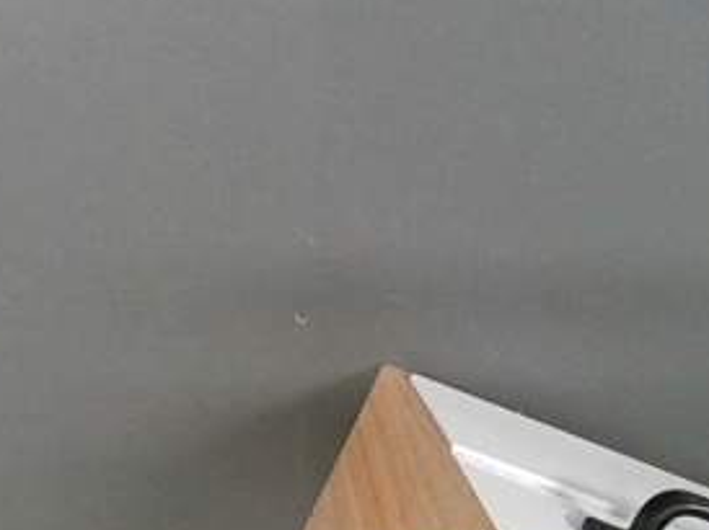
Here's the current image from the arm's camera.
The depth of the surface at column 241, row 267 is 0.579 m.
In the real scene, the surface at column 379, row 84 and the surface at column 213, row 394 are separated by 0.204 m, point to point.
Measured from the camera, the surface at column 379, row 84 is 0.566 m away.
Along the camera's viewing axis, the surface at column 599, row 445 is 0.626 m out.
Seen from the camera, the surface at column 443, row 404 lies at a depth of 0.563 m.
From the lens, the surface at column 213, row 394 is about 0.594 m away.
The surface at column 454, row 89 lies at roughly 0.574 m from the camera.
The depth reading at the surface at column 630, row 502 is 0.539 m.
